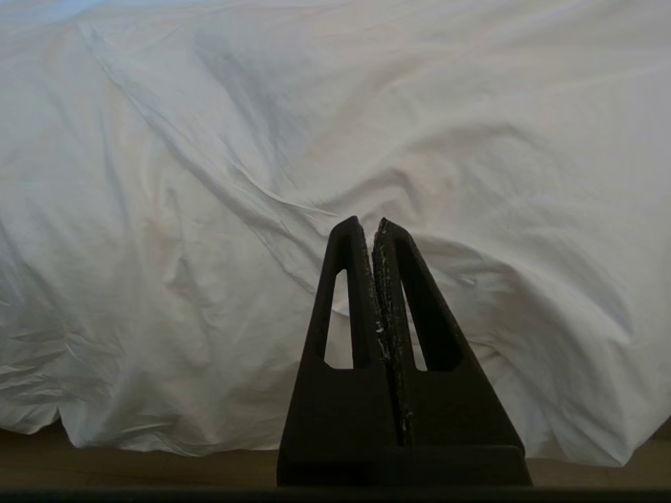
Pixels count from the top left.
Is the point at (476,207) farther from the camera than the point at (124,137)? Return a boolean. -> false
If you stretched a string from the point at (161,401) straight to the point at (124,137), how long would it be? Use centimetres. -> 26.3cm
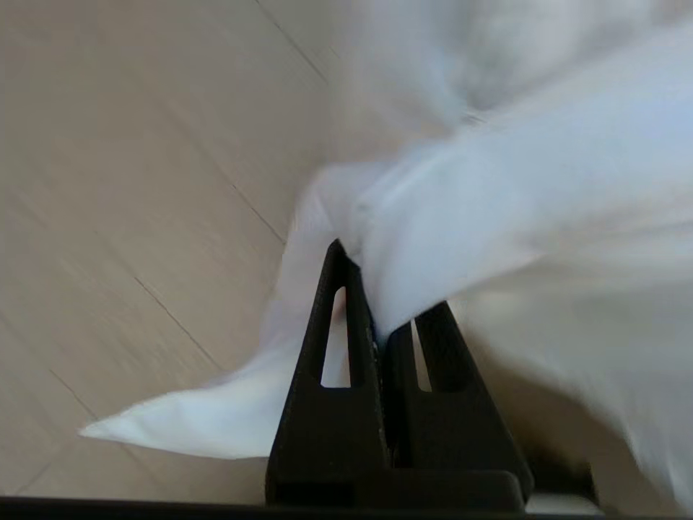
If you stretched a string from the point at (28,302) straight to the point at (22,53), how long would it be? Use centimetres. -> 38.0cm
